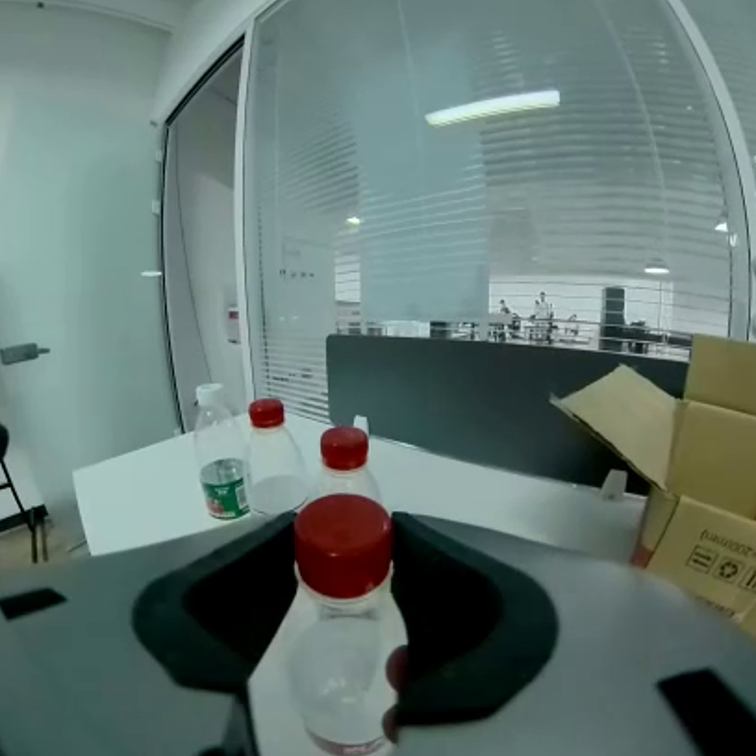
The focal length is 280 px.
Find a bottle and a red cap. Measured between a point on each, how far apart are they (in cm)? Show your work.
Bottle: pixel (275, 469), depth: about 24.0 cm
Red cap: pixel (341, 532), depth: about 9.4 cm
Gap across the image: about 6.6 cm
Depth gap = 24.0 - 9.4 = 14.6 cm
Total distance = sqrt(gap across the image^2 + depth gap^2) = sqrt(6.6^2 + 14.6^2) = 16.0 cm
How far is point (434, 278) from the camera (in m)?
0.577
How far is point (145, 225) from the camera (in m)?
1.314
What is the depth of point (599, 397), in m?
0.197
